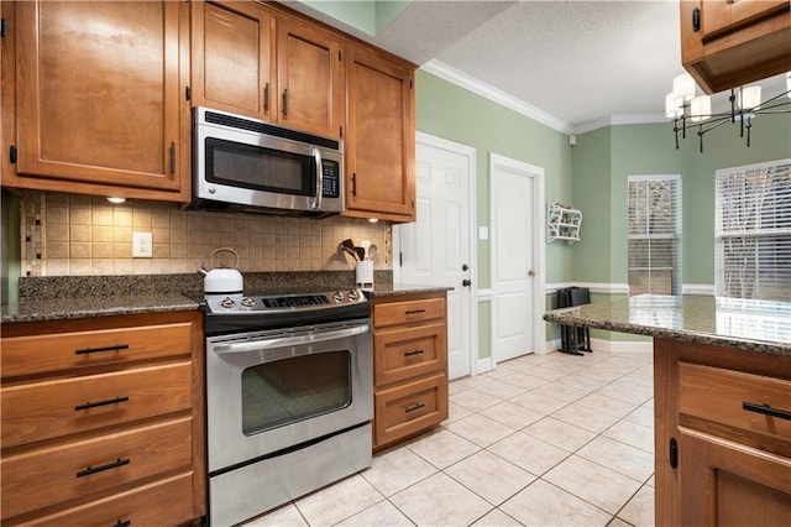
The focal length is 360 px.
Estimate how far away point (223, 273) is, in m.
1.665
